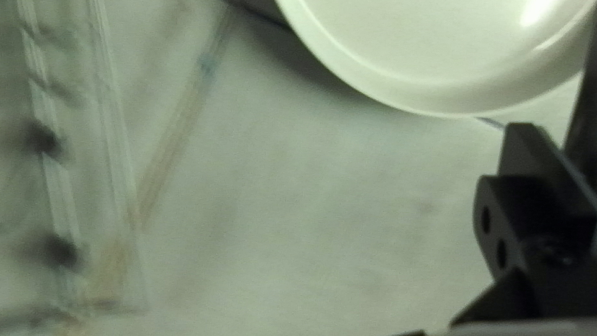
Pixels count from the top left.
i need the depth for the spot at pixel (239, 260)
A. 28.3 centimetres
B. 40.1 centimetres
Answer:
B
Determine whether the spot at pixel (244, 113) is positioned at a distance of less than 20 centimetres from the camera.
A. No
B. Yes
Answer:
A
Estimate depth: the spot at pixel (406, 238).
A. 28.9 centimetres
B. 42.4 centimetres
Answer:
B
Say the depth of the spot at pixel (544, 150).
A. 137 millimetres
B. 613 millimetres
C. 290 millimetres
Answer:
A
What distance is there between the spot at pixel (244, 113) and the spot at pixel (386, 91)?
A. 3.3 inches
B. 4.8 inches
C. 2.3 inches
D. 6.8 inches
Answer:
A
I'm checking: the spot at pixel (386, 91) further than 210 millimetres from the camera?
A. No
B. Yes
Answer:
B
